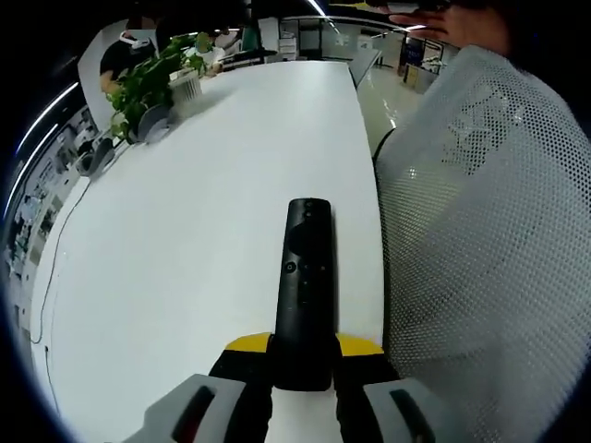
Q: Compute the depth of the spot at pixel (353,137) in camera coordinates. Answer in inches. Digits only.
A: 10.1
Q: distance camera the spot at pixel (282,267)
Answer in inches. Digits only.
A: 5.0
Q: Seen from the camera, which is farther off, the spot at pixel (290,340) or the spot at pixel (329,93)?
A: spot at pixel (329,93)
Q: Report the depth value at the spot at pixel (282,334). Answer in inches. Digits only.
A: 4.1
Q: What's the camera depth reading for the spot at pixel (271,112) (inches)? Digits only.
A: 12.6
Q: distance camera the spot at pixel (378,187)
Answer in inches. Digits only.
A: 8.4
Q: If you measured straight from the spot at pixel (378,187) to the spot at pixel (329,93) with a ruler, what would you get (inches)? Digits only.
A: 13.6
